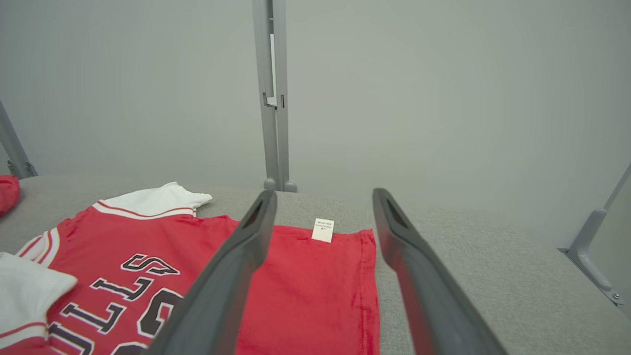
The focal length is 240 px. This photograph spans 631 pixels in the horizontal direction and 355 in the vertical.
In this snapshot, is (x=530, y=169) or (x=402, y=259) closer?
(x=402, y=259)

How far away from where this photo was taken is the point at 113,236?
31.1 centimetres

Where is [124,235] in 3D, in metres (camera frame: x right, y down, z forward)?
(-0.252, 0.079, 0.312)

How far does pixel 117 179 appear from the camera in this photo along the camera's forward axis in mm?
499

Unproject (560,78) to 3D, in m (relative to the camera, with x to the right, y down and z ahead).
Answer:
(0.577, -0.230, 0.550)

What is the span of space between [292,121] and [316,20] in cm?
25.5

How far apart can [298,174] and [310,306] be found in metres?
0.542

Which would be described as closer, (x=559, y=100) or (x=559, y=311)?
(x=559, y=311)

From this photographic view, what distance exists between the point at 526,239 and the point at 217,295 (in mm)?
469

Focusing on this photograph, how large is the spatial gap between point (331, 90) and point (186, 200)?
43.9 centimetres

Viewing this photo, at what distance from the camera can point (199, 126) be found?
2.456ft

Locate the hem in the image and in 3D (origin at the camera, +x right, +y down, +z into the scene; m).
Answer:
(368, 287), at (0.056, 0.118, 0.256)

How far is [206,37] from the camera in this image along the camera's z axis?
63.6 cm

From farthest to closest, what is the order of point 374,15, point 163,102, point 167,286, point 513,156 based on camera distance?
point 163,102 > point 513,156 > point 374,15 > point 167,286

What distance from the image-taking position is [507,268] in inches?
11.90

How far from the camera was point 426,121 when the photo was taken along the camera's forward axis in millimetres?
638

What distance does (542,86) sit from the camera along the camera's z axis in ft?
1.848

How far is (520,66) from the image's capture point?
55.4 cm
